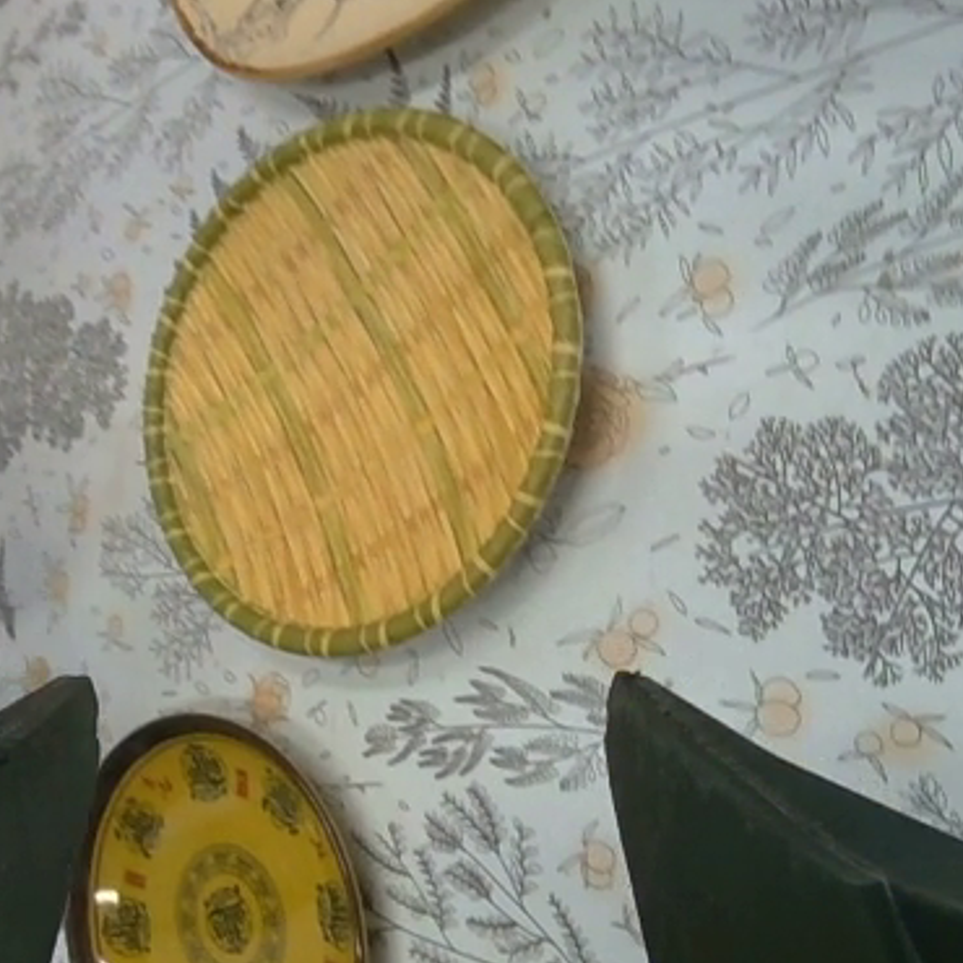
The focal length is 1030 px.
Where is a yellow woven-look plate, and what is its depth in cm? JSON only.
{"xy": [363, 389], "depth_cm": 34.3}
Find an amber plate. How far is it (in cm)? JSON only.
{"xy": [217, 917], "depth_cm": 37.7}
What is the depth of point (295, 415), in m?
0.36
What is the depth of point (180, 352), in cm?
38.4
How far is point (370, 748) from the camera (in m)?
0.34
